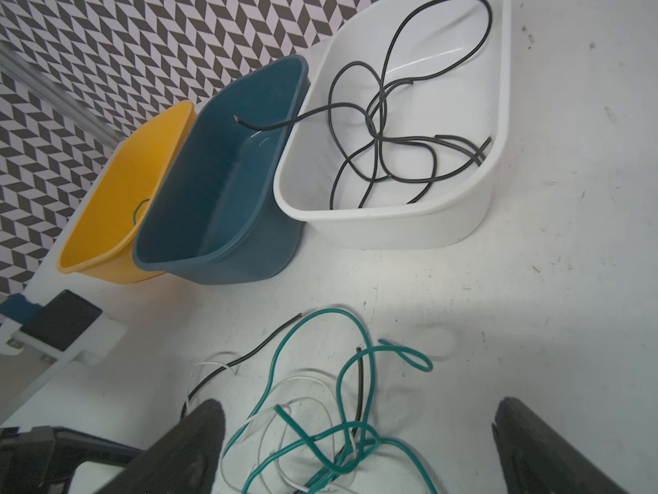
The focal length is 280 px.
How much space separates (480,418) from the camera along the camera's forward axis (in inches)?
5.52

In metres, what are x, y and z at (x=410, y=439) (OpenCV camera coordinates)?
(0.047, 0.104, 0.153)

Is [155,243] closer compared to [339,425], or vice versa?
[339,425]

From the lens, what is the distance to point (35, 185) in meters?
0.667

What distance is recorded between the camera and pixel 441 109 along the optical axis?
25.6cm

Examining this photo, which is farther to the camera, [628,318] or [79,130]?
[79,130]

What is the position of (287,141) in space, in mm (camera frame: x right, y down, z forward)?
(-34, -85, 244)

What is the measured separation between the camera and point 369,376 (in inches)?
7.28

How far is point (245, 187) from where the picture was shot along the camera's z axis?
39.7 cm

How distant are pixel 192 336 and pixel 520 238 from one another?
32.7cm

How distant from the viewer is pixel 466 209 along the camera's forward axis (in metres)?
0.167

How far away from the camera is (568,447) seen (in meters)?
0.062

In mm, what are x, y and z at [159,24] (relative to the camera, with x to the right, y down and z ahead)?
(-295, -364, 518)

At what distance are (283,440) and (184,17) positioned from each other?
0.617m

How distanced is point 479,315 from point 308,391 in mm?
129

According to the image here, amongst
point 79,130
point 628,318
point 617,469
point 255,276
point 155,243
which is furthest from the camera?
point 79,130

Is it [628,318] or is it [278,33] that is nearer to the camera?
[628,318]

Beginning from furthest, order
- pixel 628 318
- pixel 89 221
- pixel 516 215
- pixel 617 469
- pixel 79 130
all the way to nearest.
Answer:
pixel 79 130 → pixel 89 221 → pixel 516 215 → pixel 628 318 → pixel 617 469

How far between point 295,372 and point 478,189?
0.583 feet

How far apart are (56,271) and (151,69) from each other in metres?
0.439

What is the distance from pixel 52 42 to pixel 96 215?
16.10 inches

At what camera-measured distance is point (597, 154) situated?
17.1cm

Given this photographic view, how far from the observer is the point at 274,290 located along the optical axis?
0.906 ft
